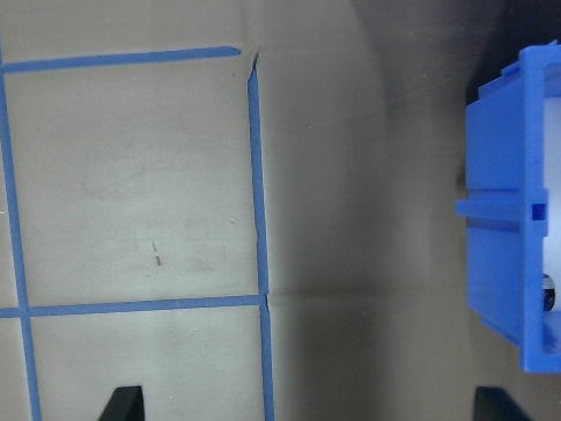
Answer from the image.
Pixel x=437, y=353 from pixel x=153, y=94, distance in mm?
372
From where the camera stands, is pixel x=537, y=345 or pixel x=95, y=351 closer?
pixel x=537, y=345
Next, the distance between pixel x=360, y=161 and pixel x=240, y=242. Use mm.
138
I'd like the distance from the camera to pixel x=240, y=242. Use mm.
518
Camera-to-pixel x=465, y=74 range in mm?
504
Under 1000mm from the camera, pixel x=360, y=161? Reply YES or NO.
YES
